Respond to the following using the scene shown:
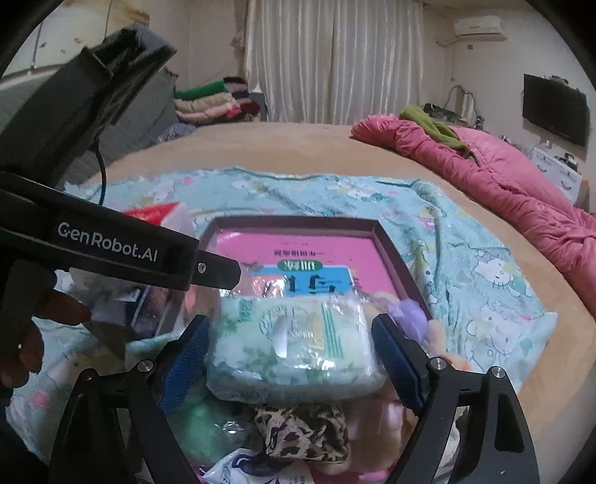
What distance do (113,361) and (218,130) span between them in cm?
142.9

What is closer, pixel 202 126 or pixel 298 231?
pixel 298 231

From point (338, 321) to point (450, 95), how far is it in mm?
3743

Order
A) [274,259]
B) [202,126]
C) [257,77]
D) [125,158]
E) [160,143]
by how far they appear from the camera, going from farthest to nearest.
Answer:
[257,77]
[202,126]
[160,143]
[125,158]
[274,259]

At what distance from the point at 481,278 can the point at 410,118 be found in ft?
2.84

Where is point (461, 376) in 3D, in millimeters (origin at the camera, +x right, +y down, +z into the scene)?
(62, 45, 59)

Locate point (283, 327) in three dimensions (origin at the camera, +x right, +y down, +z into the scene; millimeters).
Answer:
(-5, 34, 103)

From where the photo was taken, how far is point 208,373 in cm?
8.7

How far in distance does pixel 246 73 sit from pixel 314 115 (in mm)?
967

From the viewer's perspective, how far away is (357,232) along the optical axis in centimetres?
31.0

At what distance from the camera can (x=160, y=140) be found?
1.09m

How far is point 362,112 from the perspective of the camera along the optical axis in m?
2.39

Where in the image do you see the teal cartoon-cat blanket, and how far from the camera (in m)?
(466,260), 0.271 m

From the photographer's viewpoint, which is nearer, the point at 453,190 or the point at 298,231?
the point at 298,231

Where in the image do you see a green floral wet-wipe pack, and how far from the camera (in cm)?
(294,346), 9.4 cm

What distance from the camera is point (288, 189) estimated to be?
45.8 cm

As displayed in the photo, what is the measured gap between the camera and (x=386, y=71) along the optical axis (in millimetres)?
2015

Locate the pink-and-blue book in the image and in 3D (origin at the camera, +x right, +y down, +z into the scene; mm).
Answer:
[298,257], at (5, 3, 276)

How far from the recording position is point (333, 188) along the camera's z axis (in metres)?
0.47

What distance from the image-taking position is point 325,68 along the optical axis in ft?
6.61
